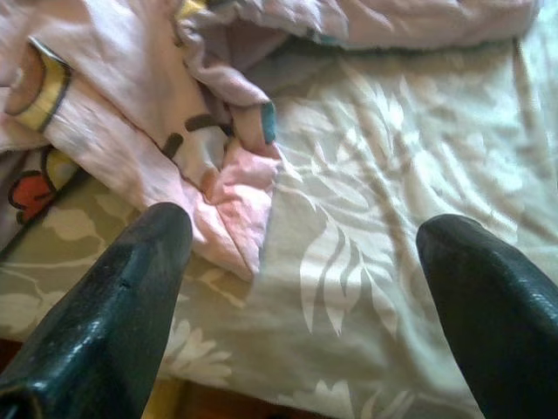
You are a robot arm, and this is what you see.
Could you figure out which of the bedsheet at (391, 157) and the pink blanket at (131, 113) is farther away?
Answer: the bedsheet
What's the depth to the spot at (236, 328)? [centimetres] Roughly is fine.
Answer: 26 cm
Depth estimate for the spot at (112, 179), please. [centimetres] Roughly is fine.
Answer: 23 cm
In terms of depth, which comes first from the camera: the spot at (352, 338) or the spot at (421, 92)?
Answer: the spot at (352, 338)
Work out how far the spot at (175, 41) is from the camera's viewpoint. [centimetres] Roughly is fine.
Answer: 23 cm
